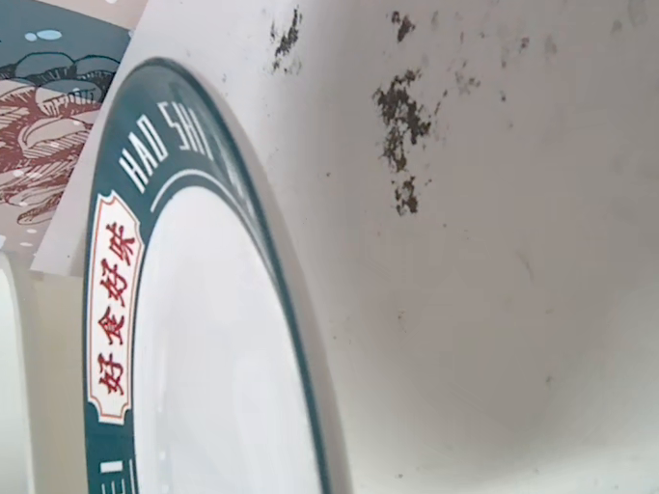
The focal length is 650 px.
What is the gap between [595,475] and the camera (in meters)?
0.158

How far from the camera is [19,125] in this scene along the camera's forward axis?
22.12 inches

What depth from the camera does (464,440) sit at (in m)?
0.195

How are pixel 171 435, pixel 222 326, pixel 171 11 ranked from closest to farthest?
1. pixel 222 326
2. pixel 171 435
3. pixel 171 11

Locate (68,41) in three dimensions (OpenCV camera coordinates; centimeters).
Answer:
(-19.1, -14.2, 48.6)

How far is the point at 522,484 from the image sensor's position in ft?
0.580

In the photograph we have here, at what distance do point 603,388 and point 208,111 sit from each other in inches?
4.39

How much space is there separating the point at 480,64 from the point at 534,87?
2.2 cm

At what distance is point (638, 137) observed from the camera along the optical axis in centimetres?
15.2

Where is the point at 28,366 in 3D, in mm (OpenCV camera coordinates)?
(-131, 49, 292)

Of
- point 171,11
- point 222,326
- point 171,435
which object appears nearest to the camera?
point 222,326

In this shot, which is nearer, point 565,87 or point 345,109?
point 565,87

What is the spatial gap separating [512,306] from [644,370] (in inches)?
1.61

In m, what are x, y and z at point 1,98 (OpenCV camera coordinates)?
(-0.259, -0.110, 0.527)

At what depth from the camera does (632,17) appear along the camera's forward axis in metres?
0.154

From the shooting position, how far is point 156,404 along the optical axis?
7.79 inches

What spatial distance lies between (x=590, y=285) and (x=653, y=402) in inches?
1.18

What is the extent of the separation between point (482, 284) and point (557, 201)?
0.111 ft

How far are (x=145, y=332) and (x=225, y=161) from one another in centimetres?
8.7

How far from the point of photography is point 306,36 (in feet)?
0.905

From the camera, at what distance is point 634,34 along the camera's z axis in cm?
15.3
